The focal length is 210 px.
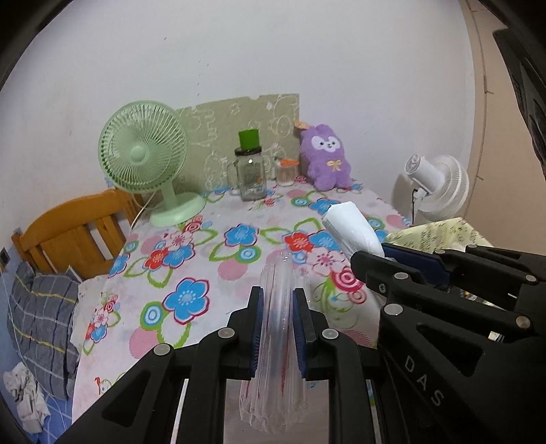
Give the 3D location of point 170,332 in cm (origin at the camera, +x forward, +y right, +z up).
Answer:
(25.5, -15.1, -13.6)

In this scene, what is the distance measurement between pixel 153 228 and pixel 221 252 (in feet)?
0.829

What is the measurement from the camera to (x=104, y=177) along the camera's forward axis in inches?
20.41

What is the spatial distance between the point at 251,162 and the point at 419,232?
0.404 meters

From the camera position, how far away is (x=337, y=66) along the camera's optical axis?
490 mm

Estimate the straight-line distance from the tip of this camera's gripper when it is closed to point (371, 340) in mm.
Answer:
184

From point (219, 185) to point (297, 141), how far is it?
0.955 ft

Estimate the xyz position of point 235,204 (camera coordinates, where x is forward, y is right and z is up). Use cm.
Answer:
(55.3, -10.6, 9.3)

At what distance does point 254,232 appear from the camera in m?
0.438

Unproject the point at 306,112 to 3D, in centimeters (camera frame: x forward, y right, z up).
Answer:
(57.6, 10.1, 39.9)

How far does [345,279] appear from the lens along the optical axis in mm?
316

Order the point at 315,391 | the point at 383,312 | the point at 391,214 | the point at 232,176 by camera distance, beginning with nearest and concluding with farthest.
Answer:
the point at 383,312 < the point at 315,391 < the point at 391,214 < the point at 232,176

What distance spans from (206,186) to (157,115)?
336 mm

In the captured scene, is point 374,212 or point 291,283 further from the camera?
point 374,212

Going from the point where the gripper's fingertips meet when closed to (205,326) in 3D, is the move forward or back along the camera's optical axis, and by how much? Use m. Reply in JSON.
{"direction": "forward", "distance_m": 0.135}

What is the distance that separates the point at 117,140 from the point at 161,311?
350 millimetres

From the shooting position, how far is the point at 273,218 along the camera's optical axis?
0.477 meters

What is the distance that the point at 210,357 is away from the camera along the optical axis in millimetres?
62

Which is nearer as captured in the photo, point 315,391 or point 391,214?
point 315,391

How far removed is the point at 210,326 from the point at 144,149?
356 millimetres

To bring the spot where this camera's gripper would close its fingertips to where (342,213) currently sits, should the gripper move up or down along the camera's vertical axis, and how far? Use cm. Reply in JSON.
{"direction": "up", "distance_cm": 5.2}

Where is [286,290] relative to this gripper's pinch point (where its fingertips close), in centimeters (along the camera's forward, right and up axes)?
(-1.3, 0.7, 0.5)

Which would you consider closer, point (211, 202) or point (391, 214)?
point (391, 214)

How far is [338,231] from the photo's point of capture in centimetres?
14.1

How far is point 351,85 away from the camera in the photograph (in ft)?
1.759

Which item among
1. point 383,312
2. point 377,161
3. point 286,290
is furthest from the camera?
point 377,161

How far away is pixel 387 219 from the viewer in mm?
444
